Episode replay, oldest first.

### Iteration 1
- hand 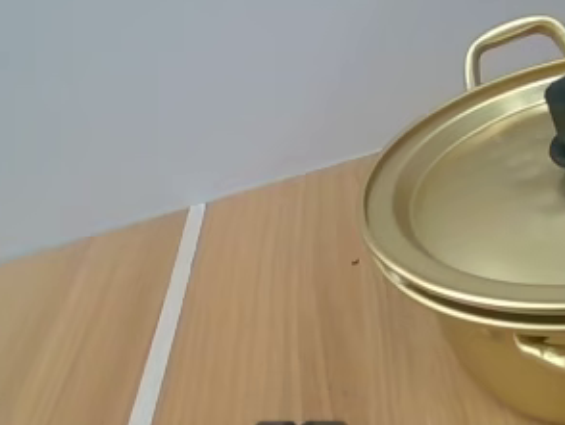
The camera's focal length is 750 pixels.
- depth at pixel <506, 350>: 8.8 inches.
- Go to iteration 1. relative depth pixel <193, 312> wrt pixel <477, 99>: 3.0 inches.

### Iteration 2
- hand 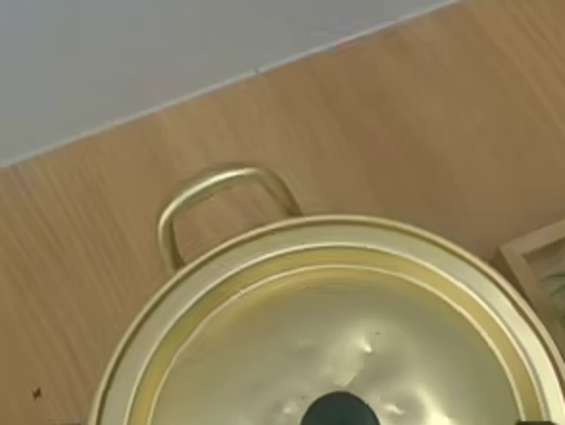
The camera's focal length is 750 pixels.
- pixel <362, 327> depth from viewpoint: 10.6 inches.
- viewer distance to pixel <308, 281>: 11.1 inches.
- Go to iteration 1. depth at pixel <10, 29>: 17.7 inches.

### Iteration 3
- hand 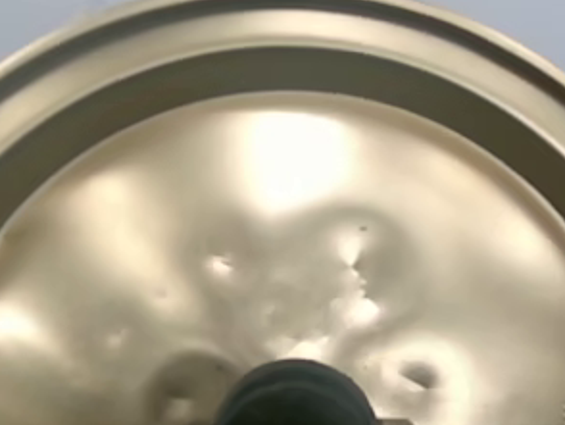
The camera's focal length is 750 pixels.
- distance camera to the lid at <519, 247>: 6.0 inches.

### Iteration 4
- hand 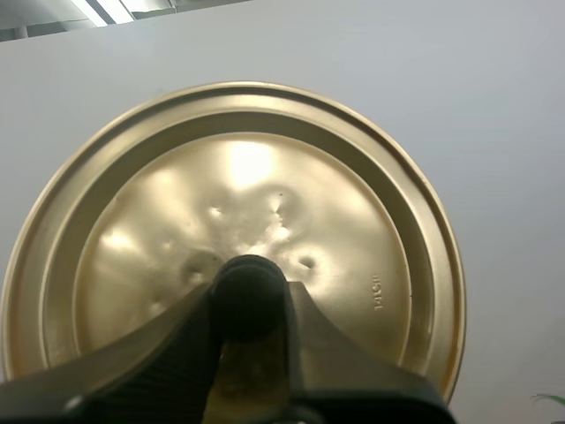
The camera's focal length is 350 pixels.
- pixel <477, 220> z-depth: 16.3 inches.

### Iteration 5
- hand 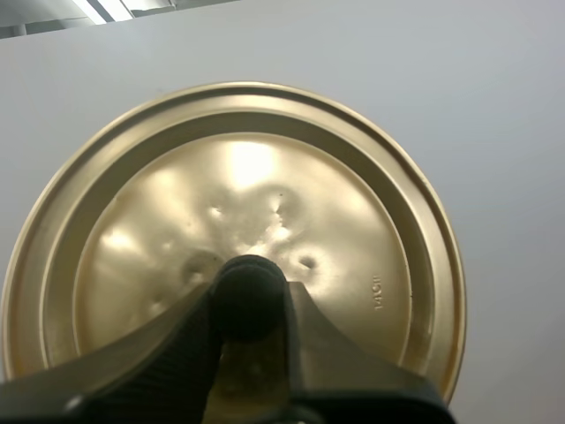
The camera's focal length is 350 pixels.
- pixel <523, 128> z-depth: 16.3 inches.
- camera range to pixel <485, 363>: 16.8 inches.
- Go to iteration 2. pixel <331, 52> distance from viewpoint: 16.1 inches.
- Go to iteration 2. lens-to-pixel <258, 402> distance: 10.2 inches.
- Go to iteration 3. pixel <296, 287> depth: 5.9 inches.
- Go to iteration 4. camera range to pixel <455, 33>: 16.6 inches.
